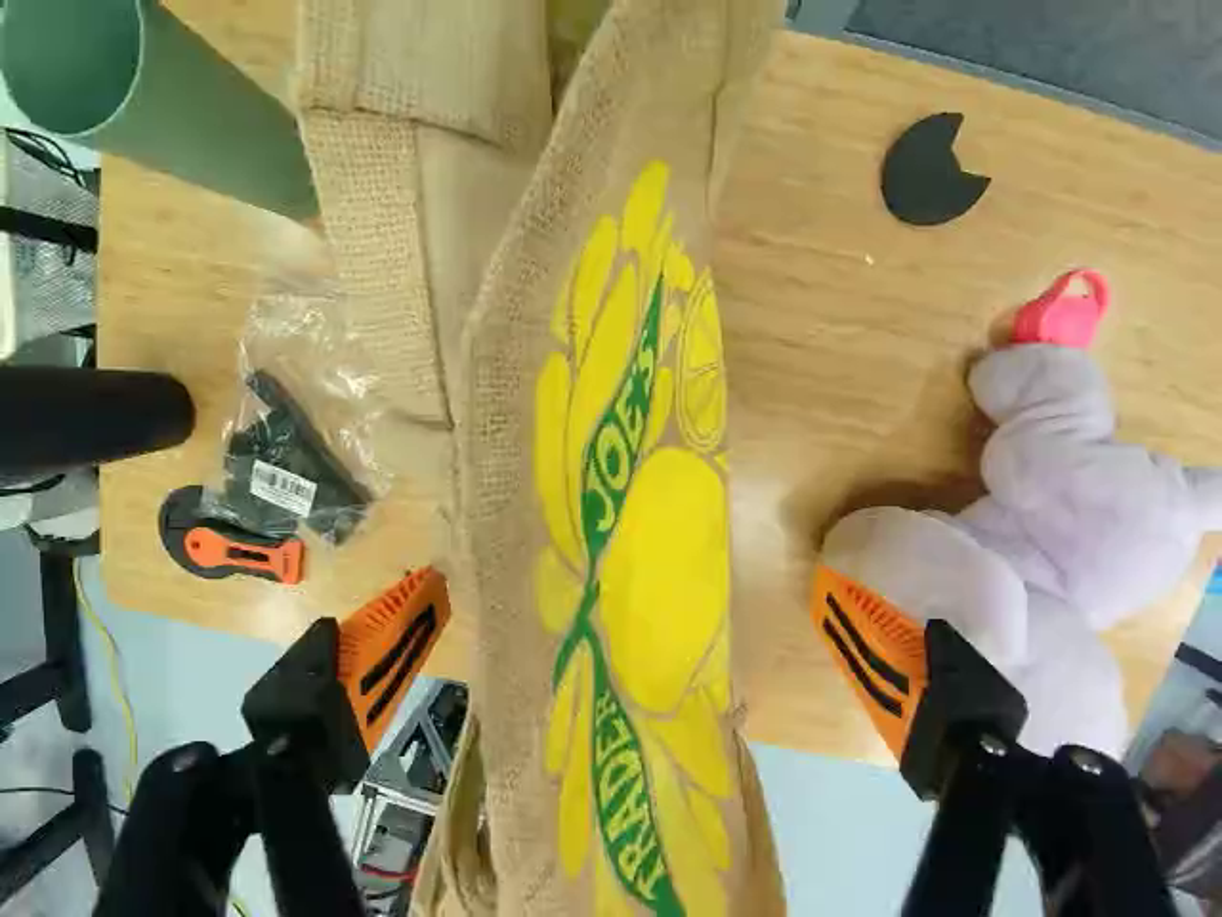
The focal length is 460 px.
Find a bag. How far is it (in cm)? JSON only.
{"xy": [604, 759], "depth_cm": 20.3}
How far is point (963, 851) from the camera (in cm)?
8.4
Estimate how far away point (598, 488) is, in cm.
19.0
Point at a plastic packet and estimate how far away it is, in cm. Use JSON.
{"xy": [302, 463], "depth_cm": 39.7}
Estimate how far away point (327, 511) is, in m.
0.41
